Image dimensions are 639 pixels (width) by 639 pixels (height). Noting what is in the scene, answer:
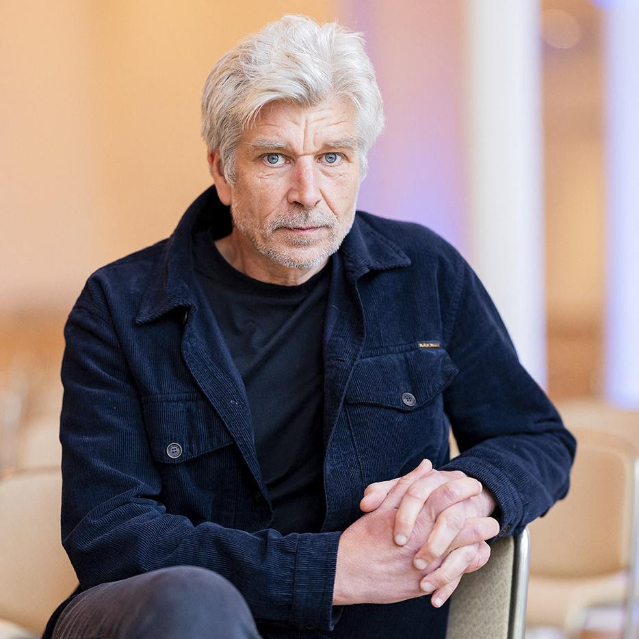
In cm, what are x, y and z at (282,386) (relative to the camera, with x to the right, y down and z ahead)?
(-6, 11, 155)

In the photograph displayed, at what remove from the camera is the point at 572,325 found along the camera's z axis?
8805 millimetres

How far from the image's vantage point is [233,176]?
1.54 meters

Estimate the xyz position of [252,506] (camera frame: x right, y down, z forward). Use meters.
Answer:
(-0.11, 0.31, 1.48)

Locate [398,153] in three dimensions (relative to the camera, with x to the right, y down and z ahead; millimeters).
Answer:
(370, -776, 4219)

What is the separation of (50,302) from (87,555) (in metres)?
4.81

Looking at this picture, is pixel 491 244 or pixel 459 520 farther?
pixel 491 244

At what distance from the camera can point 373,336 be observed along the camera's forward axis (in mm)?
1556

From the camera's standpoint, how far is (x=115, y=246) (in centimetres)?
591

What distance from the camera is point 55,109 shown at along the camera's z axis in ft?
19.2

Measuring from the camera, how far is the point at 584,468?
2.22m

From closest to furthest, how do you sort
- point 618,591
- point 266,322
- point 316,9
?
point 266,322 → point 618,591 → point 316,9

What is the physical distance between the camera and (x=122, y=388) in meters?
1.45

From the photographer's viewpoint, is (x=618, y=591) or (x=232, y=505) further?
(x=618, y=591)

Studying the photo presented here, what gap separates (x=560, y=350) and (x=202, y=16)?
4766 mm

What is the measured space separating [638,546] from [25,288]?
179 inches

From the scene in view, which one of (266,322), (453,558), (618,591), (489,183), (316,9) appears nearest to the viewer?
(453,558)

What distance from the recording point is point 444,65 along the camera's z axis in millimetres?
4012

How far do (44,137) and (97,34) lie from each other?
81 centimetres

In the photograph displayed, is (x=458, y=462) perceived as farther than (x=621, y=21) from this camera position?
No

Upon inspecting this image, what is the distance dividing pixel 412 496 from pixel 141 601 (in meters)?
0.43

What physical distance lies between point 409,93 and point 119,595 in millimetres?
3419

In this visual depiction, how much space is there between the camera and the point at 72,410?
56.6 inches
